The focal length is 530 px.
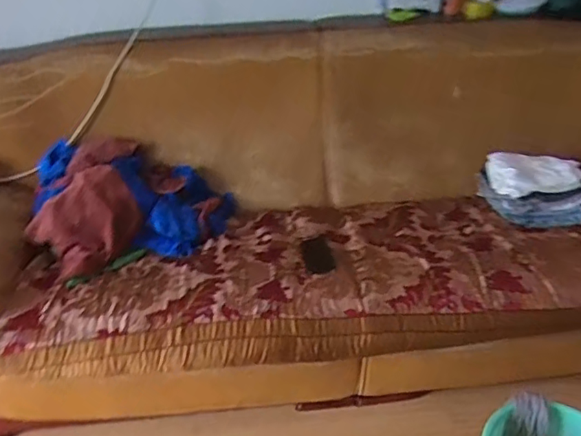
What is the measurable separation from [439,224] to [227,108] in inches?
30.74

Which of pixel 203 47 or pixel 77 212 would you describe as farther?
pixel 203 47

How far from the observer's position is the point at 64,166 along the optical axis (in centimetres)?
162.5

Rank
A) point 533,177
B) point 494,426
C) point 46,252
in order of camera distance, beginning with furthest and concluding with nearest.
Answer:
1. point 533,177
2. point 46,252
3. point 494,426

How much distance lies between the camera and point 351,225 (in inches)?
64.50

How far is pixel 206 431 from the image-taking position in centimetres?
140.4

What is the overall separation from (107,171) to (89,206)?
0.158 metres

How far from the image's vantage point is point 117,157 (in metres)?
1.584

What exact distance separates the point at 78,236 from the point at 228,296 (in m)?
0.479

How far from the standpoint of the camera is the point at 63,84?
157.6 cm

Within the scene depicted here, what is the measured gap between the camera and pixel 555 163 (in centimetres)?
170.2

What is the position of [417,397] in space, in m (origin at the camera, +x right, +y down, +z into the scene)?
(0.356, 0.503, 1.473)

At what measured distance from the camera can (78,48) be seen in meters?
1.718

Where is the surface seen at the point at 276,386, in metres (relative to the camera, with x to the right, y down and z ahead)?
(-0.040, 0.467, 1.465)

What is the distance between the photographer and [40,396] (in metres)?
1.334

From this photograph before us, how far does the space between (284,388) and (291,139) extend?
79.1cm

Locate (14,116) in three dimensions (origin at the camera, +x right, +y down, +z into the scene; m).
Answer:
(-0.829, -0.304, 1.581)

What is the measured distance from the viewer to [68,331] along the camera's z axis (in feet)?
4.103

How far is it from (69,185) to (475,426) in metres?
1.344

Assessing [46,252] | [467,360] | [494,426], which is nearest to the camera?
[494,426]

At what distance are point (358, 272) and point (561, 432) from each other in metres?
0.598

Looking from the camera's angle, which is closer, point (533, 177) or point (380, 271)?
point (380, 271)
